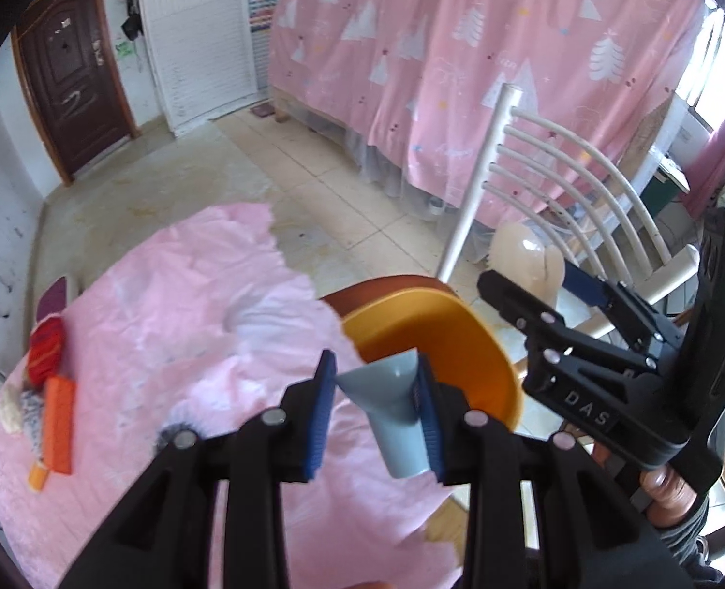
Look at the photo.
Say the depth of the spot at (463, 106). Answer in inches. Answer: 34.5 in
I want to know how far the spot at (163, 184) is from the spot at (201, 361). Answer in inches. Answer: 72.6 in
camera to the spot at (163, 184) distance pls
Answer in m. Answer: 1.458 m
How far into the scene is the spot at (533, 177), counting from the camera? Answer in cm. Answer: 78.7 cm
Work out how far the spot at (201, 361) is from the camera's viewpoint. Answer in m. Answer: 0.186 m
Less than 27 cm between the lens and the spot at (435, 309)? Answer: nope
